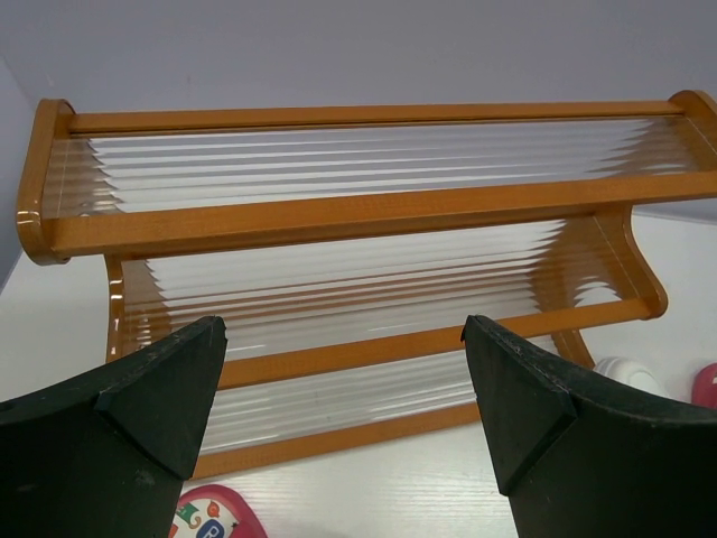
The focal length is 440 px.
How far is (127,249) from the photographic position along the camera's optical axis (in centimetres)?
23.2

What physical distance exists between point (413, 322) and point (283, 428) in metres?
0.202

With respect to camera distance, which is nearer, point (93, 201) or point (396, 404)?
point (93, 201)

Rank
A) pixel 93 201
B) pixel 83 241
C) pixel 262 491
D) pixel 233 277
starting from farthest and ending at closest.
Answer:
pixel 233 277 → pixel 262 491 → pixel 93 201 → pixel 83 241

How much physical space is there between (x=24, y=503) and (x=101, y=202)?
246 millimetres

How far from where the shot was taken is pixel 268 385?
48.5 cm

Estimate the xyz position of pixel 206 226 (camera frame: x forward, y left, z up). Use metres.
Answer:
(0.241, 0.085, 0.027)

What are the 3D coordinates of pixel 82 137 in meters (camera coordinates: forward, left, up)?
(0.260, 0.168, 0.083)

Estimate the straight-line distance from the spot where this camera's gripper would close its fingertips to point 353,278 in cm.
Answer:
41.8

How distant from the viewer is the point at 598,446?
6.7 cm

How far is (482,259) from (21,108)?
63.5cm

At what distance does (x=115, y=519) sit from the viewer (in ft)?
0.279

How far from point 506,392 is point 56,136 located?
26.4 cm

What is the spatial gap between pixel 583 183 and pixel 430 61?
0.961 ft

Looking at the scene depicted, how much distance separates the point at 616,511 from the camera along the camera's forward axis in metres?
0.067

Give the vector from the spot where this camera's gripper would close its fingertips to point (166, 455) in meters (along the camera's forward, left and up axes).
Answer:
(-0.044, 0.041, -0.027)

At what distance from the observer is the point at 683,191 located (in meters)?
0.316

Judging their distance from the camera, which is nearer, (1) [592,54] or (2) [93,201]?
(2) [93,201]

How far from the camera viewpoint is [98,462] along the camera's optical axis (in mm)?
79

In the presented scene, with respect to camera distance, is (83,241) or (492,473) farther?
(492,473)

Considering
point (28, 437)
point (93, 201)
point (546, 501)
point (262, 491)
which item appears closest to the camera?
point (28, 437)

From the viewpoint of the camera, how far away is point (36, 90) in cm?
55.5

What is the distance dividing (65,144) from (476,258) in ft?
1.605

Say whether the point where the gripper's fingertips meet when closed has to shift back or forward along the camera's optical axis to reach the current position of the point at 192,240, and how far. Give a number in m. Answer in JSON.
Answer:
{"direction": "forward", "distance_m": 0.089}

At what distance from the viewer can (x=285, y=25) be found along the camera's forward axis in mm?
483

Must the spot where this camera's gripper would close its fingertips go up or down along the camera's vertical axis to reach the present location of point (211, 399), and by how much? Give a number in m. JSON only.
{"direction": "down", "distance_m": 0.023}

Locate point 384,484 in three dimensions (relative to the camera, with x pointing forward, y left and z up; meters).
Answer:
(0.450, -0.024, -0.216)
